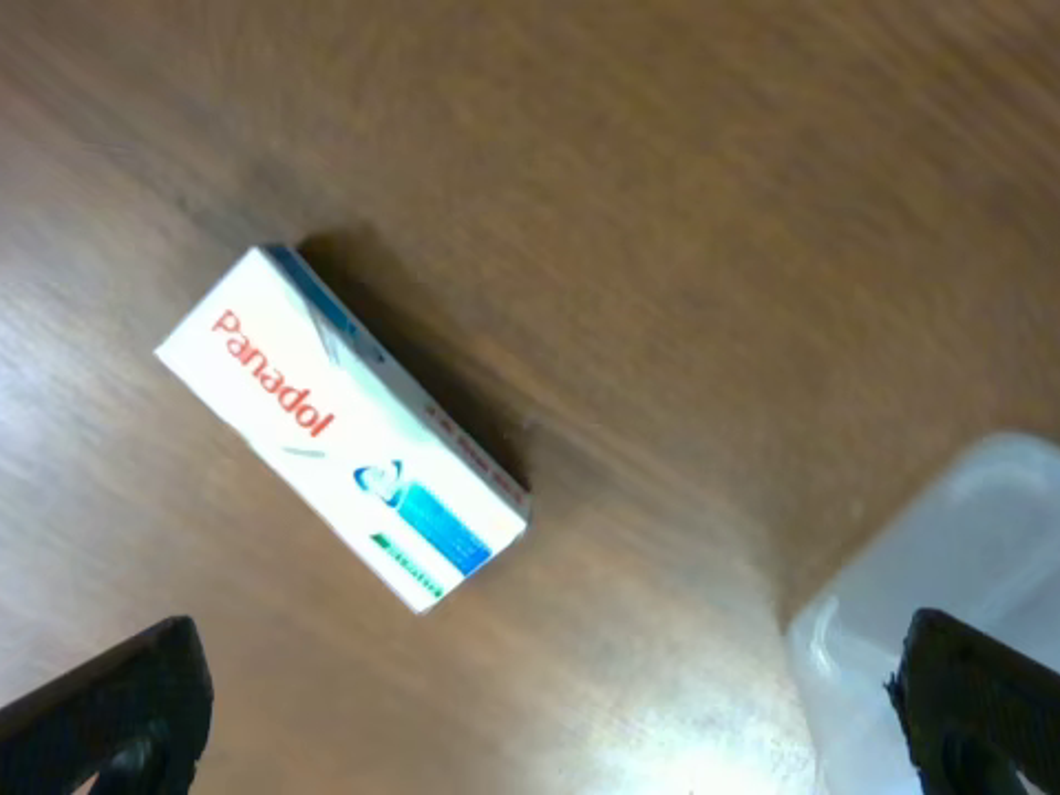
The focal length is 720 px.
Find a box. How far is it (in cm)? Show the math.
Pixel: (272, 352)
Opposite edges: (213, 291), (484, 563)
Size in the image = sqrt((484 - 213)^2 + (563 - 291)^2) = 384 px
Real size ≈ 12.0 cm
Depth = focal length * real size / size in the image = 720 * 12.0 / 384 = 22.5 cm
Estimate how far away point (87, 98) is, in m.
0.23
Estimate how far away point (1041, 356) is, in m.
0.23
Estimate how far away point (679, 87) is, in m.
0.22
